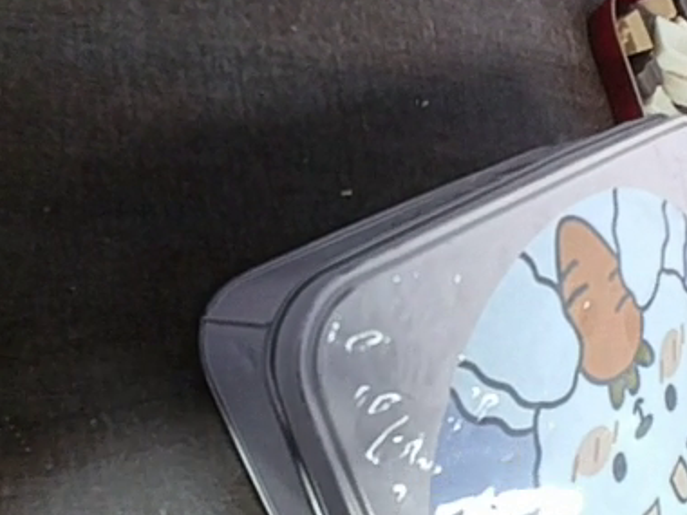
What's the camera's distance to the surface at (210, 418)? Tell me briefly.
The surface at (210, 418) sits about 16.4 centimeters away.

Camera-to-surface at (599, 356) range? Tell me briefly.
It's about 15.7 centimeters away.

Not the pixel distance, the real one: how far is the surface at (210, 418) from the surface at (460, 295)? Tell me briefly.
Best guess: 7.9 centimeters.

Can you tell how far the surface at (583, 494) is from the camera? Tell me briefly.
About 15.1 centimeters.

